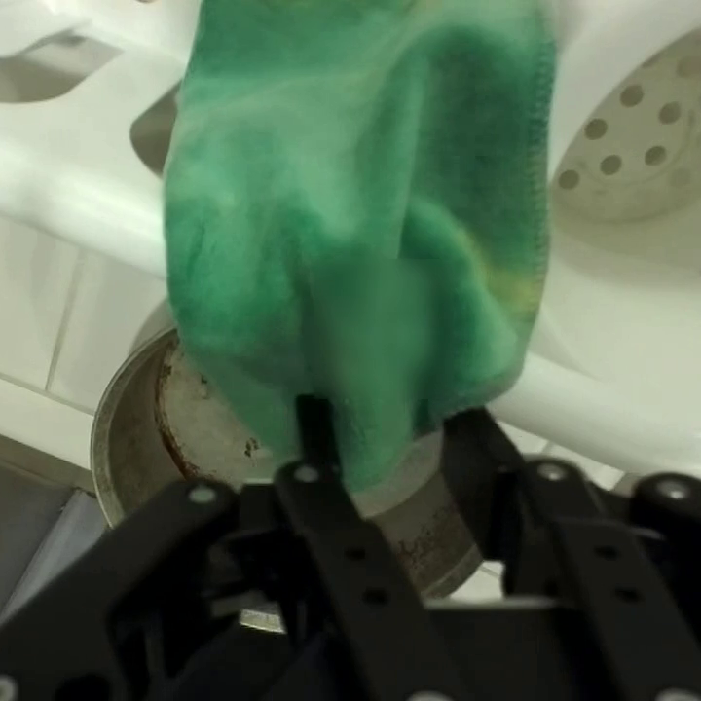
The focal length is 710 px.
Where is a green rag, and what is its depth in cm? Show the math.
Pixel: (358, 308)
Edges: (167, 245), (546, 245)
Size in the image = 546 - 167 = 379 px
Real size ≈ 7.4 cm
Depth = focal length * real size / size in the image = 710 * 7.4 / 379 = 13.9 cm
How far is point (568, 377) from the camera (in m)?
0.174
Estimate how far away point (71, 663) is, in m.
0.084
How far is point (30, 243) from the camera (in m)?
0.305
